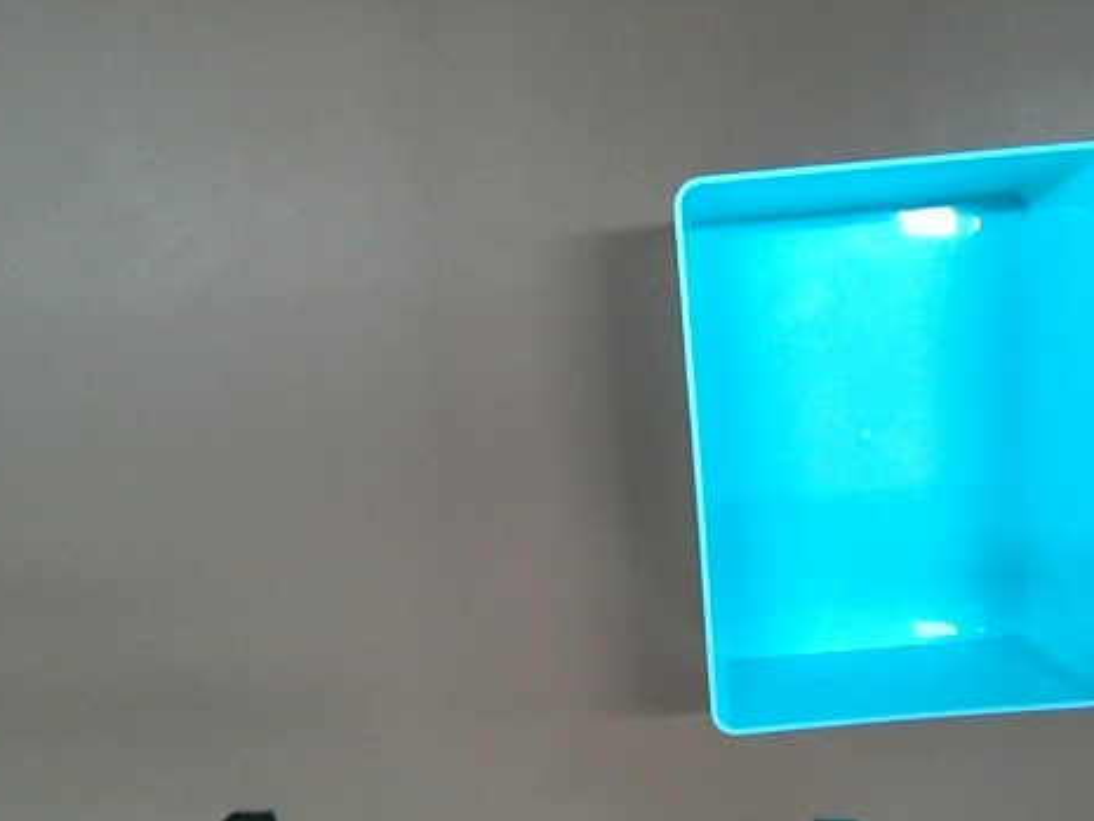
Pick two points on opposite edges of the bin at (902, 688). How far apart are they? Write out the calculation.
Physical span ≈ 31.4 cm
Edge pixels: (896, 161), (936, 717)
Span in the image = √((936 − 896)² + (717 − 161)²) = 557 px
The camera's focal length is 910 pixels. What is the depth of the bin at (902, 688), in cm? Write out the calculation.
Depth = focal length × physical span ÷ span in the image = 910 × 31.4 ÷ 557 = 51.3 cm
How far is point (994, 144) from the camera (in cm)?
57.2
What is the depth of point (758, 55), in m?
0.567
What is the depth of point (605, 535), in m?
0.622
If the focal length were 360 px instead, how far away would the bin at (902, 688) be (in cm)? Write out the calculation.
Depth = focal length × physical span ÷ span in the image = 360 × 31.4 ÷ 557 = 20.3 cm
